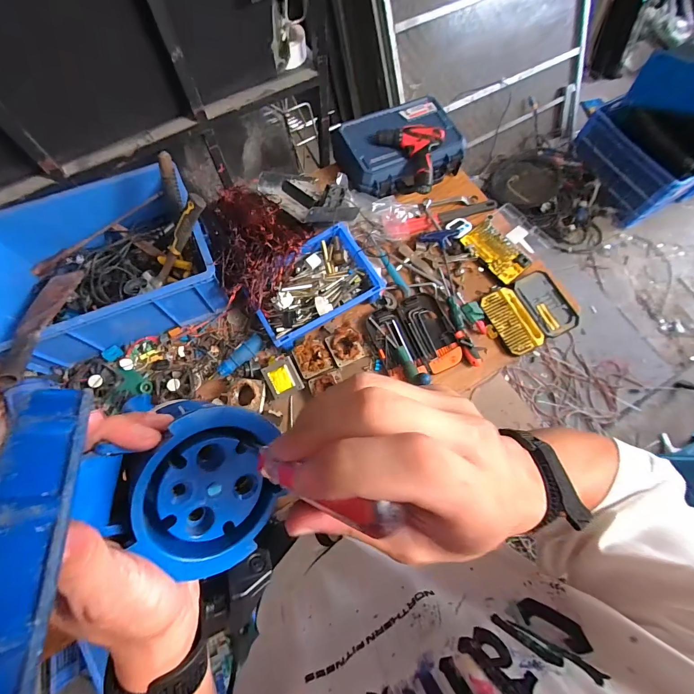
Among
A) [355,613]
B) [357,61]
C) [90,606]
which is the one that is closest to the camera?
[90,606]

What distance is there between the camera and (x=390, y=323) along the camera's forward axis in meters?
0.920

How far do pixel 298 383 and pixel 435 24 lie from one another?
5.914 ft

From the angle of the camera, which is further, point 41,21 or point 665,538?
point 41,21

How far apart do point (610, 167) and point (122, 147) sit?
2.399m

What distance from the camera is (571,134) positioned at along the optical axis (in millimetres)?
2197

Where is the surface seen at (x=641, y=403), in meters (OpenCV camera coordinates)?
(1.544, 0.298, 1.804)

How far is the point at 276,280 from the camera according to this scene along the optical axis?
864 mm

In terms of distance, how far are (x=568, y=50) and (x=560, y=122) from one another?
385mm

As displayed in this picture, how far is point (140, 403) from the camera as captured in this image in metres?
0.807

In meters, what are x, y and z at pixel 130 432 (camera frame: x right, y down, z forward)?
(-0.112, 0.044, 0.178)

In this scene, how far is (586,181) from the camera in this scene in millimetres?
2004

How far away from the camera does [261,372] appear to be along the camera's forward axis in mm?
838

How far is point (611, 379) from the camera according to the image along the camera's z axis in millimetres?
1827

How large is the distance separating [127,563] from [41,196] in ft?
3.540

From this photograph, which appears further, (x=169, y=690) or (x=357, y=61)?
(x=357, y=61)

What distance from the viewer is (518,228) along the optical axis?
1.071 m

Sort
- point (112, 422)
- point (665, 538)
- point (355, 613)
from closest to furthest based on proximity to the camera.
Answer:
1. point (112, 422)
2. point (665, 538)
3. point (355, 613)

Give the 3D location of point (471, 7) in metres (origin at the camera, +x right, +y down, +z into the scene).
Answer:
(0.587, -1.597, 1.619)

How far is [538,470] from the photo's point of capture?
21.1cm

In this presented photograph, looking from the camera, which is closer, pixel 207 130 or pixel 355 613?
pixel 355 613

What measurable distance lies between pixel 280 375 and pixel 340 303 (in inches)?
9.41

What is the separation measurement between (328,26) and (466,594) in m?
2.237
